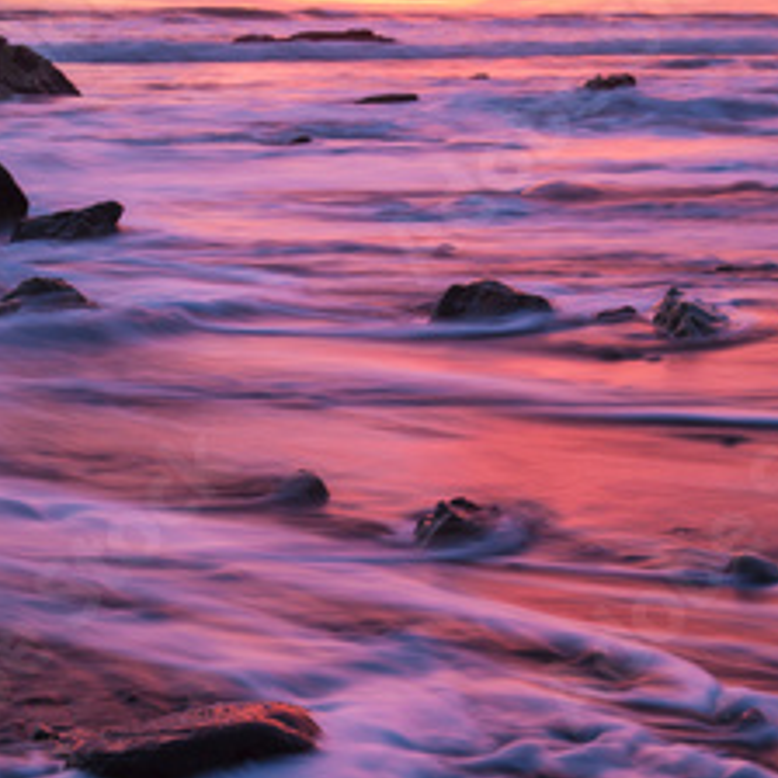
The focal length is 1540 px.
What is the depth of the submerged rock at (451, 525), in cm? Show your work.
Edge pixels: (414, 530), (501, 514)
Physical size ≈ 21.1 cm
Size in the image = √((501 − 414)² + (530 − 514)²) = 88 px
Distance from the camera = focal length × physical size ÷ size in the image = 1540 × 21.1 ÷ 88 = 369.3 cm
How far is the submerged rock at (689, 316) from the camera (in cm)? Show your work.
Edge pixels: (664, 293), (722, 330)
Physical size ≈ 27.4 cm
Size in the image = √((722 − 664)² + (330 − 293)²) = 69 px
Distance from the camera = focal length × physical size ÷ size in the image = 1540 × 27.4 ÷ 69 = 611.5 cm
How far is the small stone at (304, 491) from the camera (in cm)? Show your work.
Edge pixels: (271, 493), (330, 493)
Physical size ≈ 15.4 cm
Size in the image = 330 − 271 = 59 px
Distance from the camera = focal length × physical size ÷ size in the image = 1540 × 15.4 ÷ 59 = 402.0 cm
